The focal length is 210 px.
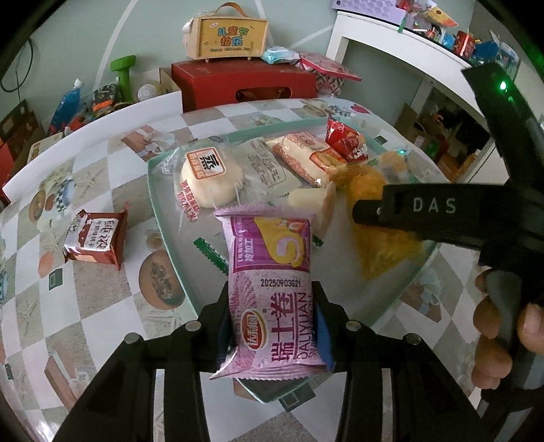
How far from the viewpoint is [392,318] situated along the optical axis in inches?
6.16

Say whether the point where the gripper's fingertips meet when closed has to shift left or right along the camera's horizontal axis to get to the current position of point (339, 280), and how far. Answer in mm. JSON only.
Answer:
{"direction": "right", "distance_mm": 57}

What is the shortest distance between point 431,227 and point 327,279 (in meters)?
0.106

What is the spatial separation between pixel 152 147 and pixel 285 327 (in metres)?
0.263

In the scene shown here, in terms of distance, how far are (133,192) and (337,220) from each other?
216 mm

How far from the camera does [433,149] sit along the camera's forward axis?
1.256 m

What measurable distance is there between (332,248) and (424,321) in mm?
129

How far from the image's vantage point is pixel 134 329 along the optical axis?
12.2cm

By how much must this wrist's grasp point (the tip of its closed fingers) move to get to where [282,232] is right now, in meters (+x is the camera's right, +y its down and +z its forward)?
(0.006, -0.035, -0.024)

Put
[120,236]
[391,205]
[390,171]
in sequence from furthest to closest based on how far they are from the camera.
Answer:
[390,171], [120,236], [391,205]

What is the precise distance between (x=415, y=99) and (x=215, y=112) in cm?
181.0

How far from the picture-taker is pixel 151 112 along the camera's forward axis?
0.265m

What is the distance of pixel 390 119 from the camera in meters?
1.243

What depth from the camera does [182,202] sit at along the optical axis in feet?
0.477

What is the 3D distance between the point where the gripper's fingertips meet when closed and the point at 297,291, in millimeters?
40

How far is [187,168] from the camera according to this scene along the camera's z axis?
14.9 cm

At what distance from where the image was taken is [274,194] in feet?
0.645

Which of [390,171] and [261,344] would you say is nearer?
[261,344]

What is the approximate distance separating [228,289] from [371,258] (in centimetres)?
10.7

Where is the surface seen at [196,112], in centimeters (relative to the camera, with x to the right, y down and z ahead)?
(-11.9, -19.4, 28.0)

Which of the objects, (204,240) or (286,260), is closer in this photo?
(286,260)

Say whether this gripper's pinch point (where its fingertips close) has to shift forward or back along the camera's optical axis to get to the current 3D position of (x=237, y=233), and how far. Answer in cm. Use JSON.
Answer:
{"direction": "back", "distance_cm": 2.5}

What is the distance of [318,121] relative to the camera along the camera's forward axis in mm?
275

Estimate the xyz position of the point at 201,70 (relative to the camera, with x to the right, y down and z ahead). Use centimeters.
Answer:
(-15.7, -36.8, 34.4)

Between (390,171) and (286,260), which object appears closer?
(286,260)

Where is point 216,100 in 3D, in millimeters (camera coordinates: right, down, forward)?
(-111, -274, 357)

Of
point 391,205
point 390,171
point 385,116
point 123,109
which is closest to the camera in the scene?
point 391,205
